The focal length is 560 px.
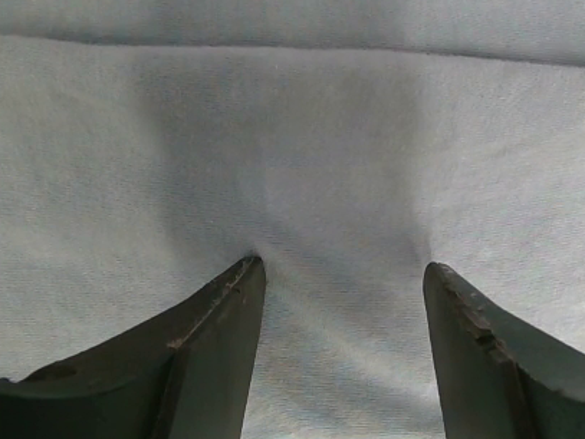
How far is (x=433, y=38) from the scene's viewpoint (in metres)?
0.134

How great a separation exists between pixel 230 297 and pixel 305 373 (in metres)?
0.056

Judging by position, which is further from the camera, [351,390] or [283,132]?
[351,390]

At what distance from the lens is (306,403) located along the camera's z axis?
0.169m

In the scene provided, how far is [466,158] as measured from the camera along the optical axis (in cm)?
14.5

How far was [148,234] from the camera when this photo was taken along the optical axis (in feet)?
0.483

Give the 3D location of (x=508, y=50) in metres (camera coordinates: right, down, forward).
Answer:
(0.055, -0.043, 0.137)

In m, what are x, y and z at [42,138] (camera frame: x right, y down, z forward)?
(-0.059, -0.019, 0.137)

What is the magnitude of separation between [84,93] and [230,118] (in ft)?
0.111

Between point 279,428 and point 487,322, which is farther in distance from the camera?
point 279,428

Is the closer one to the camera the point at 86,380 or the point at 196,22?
the point at 86,380

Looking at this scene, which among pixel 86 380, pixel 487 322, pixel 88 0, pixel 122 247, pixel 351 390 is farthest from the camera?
pixel 351 390

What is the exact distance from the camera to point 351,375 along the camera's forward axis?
0.167 m

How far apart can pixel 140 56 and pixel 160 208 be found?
3.7 cm

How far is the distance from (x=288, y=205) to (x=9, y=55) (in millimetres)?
72

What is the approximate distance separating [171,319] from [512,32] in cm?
10.5

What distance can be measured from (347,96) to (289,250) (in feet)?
0.142

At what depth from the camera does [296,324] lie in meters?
0.160

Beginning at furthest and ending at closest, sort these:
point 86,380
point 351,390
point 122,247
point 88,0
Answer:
point 351,390, point 122,247, point 88,0, point 86,380

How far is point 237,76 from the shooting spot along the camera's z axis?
13.5cm

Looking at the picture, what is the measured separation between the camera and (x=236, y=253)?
0.151 meters

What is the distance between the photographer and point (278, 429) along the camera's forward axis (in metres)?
0.172

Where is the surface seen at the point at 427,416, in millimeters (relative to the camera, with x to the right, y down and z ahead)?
(43, 63, 175)
